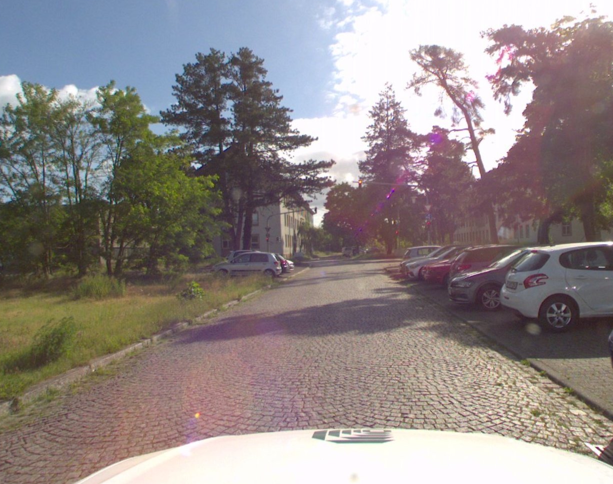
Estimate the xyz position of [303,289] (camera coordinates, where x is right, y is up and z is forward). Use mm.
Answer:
(-30, -1809, 18833)

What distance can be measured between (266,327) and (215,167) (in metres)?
34.9

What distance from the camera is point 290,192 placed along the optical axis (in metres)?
46.1

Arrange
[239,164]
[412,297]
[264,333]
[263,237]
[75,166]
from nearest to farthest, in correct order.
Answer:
[264,333]
[412,297]
[75,166]
[239,164]
[263,237]

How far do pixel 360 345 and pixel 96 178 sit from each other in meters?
24.5

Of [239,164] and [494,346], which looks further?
[239,164]

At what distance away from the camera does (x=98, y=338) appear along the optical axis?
27.4 ft

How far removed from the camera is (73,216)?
23825 millimetres

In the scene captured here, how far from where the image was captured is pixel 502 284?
30.6 ft

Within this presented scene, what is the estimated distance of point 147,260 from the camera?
80.5 feet

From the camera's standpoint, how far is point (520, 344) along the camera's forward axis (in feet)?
23.7

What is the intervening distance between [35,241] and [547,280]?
1008 inches

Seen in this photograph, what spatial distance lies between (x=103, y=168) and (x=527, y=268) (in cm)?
2418

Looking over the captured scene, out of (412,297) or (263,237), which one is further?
(263,237)

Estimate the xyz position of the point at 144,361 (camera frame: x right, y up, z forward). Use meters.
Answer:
(-2.42, -1.79, 7.57)

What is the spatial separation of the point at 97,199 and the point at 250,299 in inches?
454

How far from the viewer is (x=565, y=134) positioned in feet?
80.8

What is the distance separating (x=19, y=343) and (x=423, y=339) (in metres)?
6.30

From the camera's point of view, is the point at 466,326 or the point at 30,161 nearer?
the point at 466,326

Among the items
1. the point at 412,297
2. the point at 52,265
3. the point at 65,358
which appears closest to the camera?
the point at 65,358

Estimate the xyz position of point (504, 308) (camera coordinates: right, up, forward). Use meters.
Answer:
(3.80, -1.25, 8.94)

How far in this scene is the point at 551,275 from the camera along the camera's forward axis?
7.99 m

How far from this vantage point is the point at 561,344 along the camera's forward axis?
279 inches
